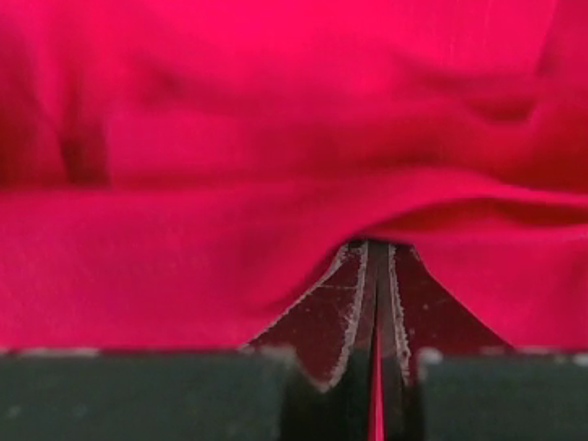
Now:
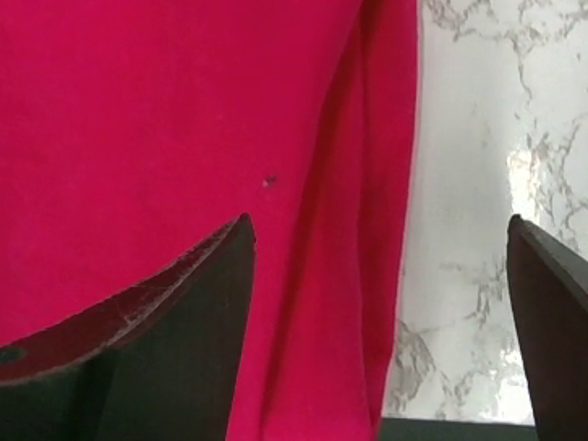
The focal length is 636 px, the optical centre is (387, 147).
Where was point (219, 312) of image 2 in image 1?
on the gripper
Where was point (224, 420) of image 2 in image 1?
on the gripper
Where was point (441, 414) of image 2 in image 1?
out of view
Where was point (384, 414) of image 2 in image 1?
out of view
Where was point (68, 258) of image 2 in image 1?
out of view
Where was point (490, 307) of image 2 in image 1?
out of view
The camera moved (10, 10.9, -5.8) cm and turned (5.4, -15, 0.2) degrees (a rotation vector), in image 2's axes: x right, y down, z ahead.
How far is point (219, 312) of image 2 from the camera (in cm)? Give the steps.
Same point in image 1: it moves with the camera, so can't triangulate
Depth by eye ≈ 11.7 cm
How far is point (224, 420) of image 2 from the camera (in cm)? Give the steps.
Same point in image 1: it moves with the camera, so can't triangulate
Depth by eye ≈ 12.1 cm
